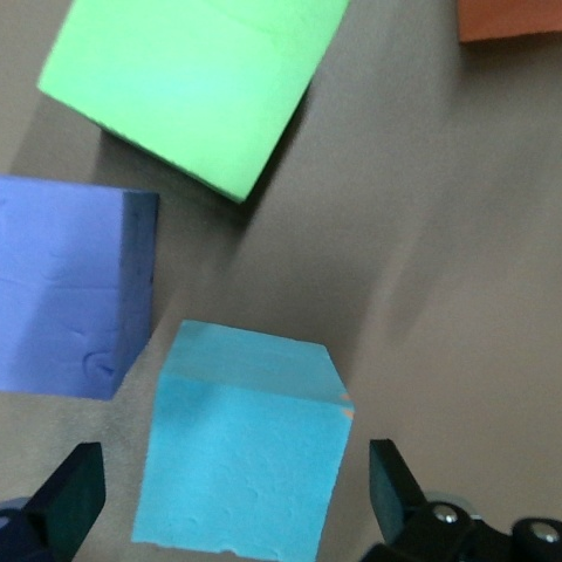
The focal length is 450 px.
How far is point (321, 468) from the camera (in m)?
0.142
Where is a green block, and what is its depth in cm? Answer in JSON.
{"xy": [189, 88], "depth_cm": 11.5}
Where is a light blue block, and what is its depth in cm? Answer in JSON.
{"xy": [241, 457], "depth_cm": 13.9}
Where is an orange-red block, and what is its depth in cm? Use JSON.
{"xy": [534, 18], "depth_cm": 15.2}
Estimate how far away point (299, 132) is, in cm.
17.8
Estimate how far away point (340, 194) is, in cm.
18.4
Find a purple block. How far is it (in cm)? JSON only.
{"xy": [19, 287], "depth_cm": 12.5}
